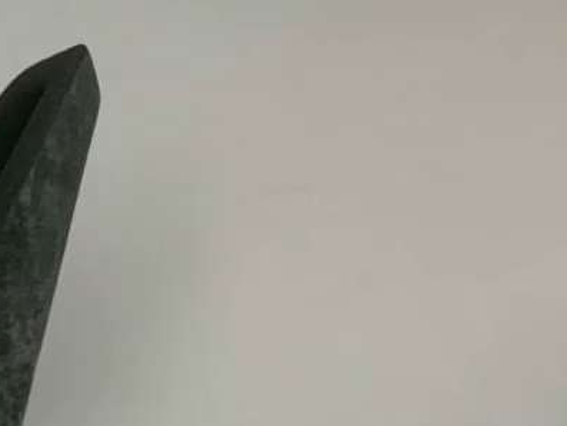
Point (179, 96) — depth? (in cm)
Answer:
Somewhere near 38.5 centimetres.
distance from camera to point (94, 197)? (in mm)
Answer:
It's roughly 374 millimetres from the lens.
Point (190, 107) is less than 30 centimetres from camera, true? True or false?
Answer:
false
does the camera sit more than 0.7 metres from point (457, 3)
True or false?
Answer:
false
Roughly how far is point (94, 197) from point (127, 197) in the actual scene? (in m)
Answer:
Around 0.013 metres.
